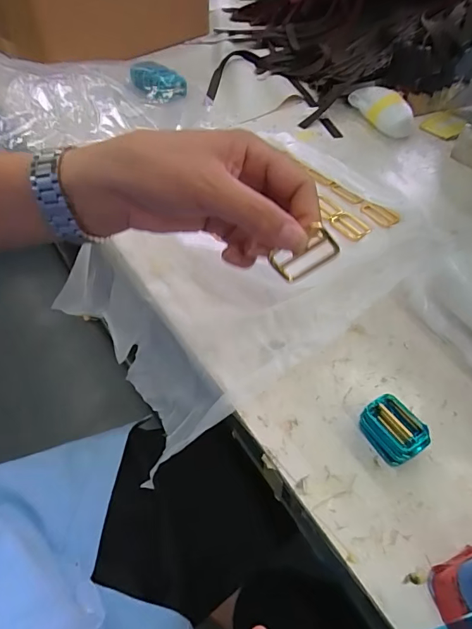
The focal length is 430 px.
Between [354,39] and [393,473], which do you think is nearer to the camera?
[393,473]

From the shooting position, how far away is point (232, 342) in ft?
1.259

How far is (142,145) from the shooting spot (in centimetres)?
26.0

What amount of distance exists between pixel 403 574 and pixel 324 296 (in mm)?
231

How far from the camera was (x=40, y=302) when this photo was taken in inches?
53.08

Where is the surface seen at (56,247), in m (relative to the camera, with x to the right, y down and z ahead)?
(-0.524, -0.197, 1.245)

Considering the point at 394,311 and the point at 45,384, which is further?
the point at 45,384

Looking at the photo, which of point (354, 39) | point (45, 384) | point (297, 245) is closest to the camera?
point (297, 245)

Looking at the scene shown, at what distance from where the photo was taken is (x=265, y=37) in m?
0.846

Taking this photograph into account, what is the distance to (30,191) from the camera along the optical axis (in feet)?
0.934

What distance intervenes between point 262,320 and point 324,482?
0.149 m

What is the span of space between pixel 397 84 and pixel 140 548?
695mm

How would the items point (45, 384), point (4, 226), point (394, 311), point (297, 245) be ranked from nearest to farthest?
point (297, 245)
point (4, 226)
point (394, 311)
point (45, 384)

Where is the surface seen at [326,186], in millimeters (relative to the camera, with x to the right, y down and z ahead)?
(116, -164, 547)

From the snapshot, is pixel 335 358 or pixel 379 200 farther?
pixel 379 200

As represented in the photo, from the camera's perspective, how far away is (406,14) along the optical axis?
74.1cm

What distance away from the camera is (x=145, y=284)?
44.3 centimetres

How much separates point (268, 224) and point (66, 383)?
3.998 ft

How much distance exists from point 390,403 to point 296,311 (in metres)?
0.120

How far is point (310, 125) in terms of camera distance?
25.74 inches

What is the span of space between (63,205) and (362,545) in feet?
0.990

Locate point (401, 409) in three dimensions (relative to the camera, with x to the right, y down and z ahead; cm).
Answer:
(12.6, 7.2, 32.4)

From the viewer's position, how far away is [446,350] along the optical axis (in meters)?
0.384
